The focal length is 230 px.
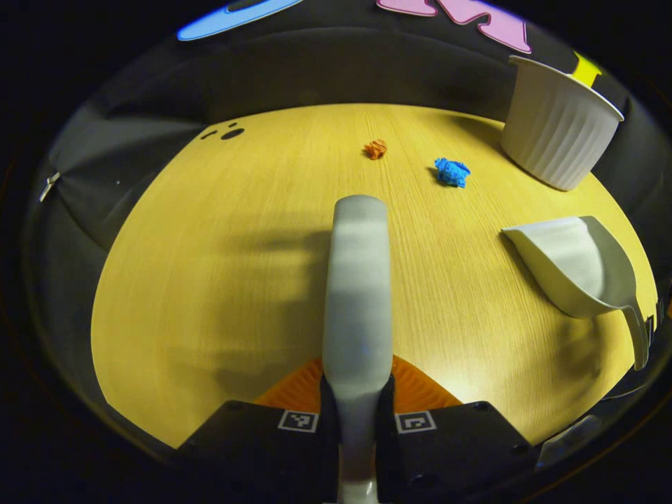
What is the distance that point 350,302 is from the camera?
0.113 metres

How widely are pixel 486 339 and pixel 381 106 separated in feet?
1.810

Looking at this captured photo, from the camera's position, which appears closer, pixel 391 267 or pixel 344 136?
pixel 391 267

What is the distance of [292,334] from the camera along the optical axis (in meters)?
0.158

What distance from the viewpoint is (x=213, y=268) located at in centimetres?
19.7

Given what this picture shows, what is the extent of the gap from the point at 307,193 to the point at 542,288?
0.282m

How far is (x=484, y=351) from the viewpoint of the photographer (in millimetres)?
134

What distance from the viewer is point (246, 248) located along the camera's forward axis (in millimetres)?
208

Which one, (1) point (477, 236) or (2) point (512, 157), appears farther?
(2) point (512, 157)

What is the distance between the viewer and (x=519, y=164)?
10.62 inches

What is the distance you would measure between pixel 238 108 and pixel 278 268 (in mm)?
526

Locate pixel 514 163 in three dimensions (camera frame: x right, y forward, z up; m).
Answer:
(0.317, 0.279, 0.187)

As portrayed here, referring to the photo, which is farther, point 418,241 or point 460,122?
point 460,122

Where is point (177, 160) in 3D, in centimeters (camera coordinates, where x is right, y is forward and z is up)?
(-35.3, 36.1, 22.7)

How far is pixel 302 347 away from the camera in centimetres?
15.2

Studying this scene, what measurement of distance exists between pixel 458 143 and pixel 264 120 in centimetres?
41.1

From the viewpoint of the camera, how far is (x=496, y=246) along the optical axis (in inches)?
7.48

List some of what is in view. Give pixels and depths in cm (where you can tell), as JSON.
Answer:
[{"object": "desk", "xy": [201, 266], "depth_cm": 20.0}, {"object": "dustpan", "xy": [579, 266]}, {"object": "broom", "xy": [355, 281], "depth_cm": 11.8}, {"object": "orange scrap", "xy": [376, 148], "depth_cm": 27.3}, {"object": "blue scrap", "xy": [451, 172], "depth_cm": 23.0}]
